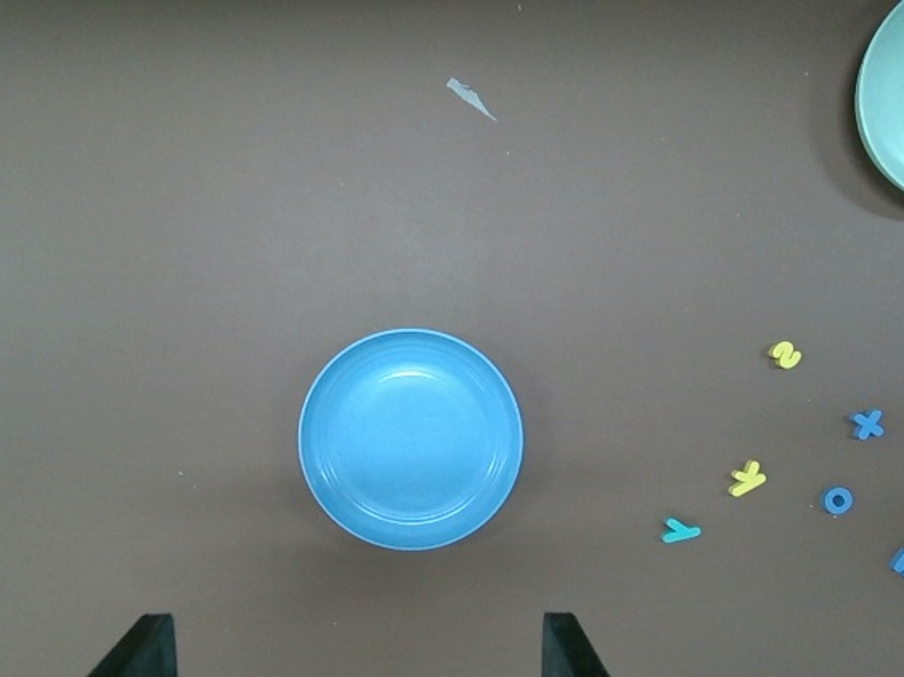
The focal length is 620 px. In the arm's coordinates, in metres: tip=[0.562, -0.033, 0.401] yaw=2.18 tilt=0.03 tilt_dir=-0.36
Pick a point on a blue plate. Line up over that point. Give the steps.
Blue plate: at (411, 440)
Spot straight below the gripper: (401, 413)
Error right in the picture ≈ 0.009 m
Error up in the picture ≈ -0.024 m
Picture right, in the arm's axes = (cos(yaw), sin(yaw)) = (cos(2.18), sin(2.18)) = (-0.572, 0.820)
Picture up, in the arm's axes = (-sin(yaw), cos(yaw)) = (-0.820, -0.572)
Move = error right × picture right + error up × picture up = 0.009 × (-0.572, 0.820) + (-0.024) × (-0.820, -0.572) = (0.015, 0.021) m
Goal = tip + move = (0.562, -0.033) + (0.015, 0.021) = (0.577, -0.012) m
Distance to move = √(0.015² + 0.021²) = 0.026 m
Lined up before moving (within 0.02 m)? 0.026 ≥ 0.02, so no
